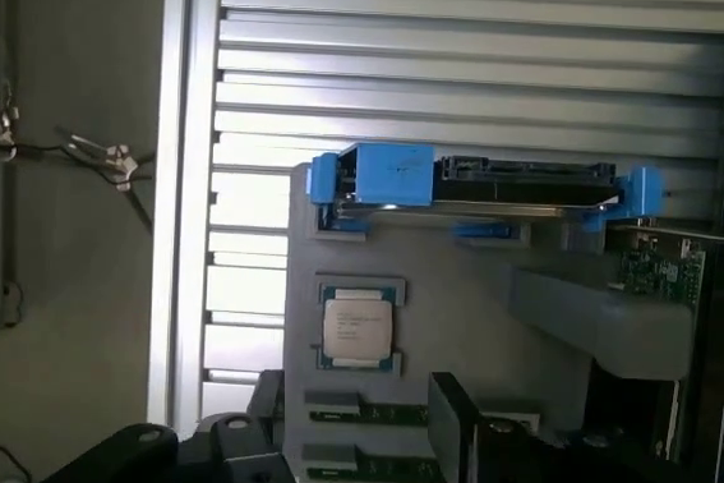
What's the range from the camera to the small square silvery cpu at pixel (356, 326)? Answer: From where the picture was taken, the small square silvery cpu at pixel (356, 326) is about 31.3 cm away.
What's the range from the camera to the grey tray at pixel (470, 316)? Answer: From where the picture was taken, the grey tray at pixel (470, 316) is about 32.4 cm away.
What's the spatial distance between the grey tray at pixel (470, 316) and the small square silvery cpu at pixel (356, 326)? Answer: The distance separating the grey tray at pixel (470, 316) and the small square silvery cpu at pixel (356, 326) is roughly 7.5 cm.
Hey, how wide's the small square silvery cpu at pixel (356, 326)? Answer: The real width of the small square silvery cpu at pixel (356, 326) is roughly 4.3 cm.
